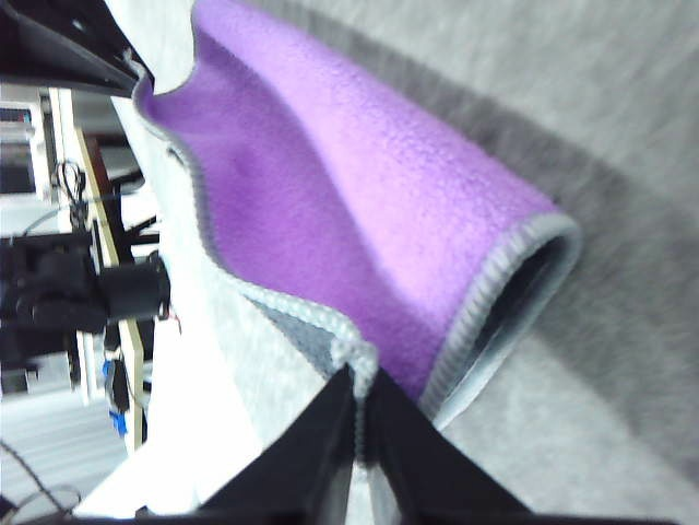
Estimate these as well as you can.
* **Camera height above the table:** 11 cm
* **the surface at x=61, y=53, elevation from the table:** 9 cm
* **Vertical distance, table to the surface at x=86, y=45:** 8 cm
